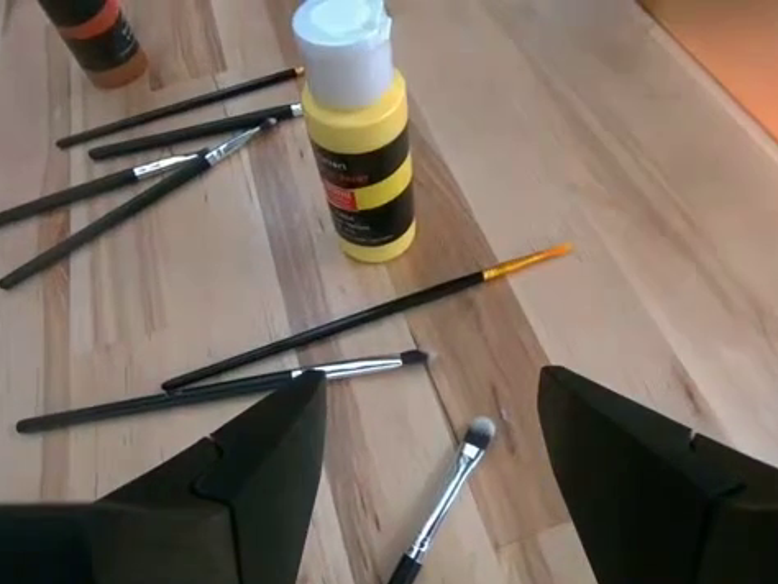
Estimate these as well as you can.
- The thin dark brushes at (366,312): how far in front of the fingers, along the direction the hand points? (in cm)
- Roughly 9.7 cm.
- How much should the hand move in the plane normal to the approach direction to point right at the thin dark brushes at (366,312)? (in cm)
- Go 2.0 cm left and 2.4 cm down.
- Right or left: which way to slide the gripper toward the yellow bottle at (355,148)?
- I'd say left.
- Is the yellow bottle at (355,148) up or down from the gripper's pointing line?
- You'd move up.
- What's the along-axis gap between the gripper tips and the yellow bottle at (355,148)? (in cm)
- 7.6 cm or so.
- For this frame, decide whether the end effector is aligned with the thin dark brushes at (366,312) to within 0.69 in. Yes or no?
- no
